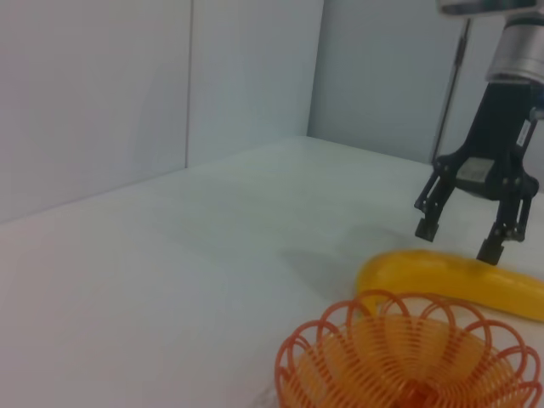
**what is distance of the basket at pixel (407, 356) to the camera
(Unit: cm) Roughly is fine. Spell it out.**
thirty-six centimetres

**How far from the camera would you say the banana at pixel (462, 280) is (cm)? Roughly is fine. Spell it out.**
forty-eight centimetres

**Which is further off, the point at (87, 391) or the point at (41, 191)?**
the point at (41, 191)

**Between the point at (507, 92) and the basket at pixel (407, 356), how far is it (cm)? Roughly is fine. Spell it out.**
twenty-four centimetres

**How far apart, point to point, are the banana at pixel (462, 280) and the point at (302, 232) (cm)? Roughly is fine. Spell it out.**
nineteen centimetres

